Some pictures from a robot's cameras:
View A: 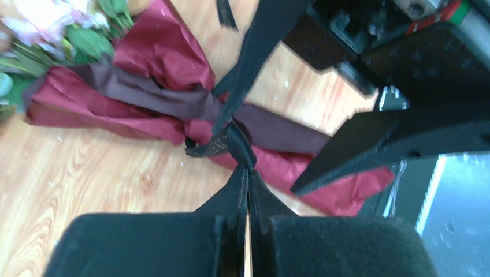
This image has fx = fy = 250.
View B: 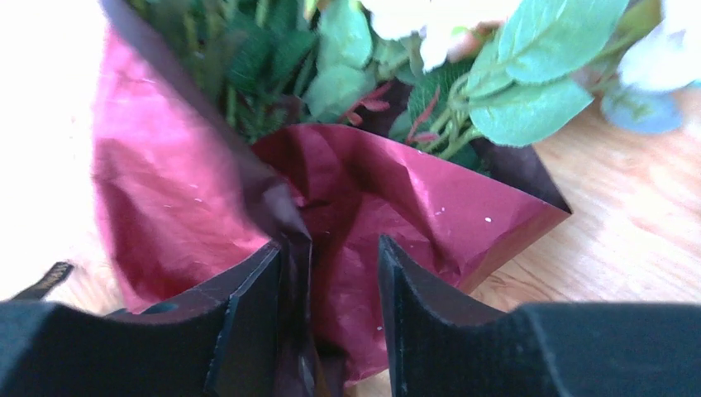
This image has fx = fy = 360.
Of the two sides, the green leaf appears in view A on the left.
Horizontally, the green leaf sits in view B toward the right.
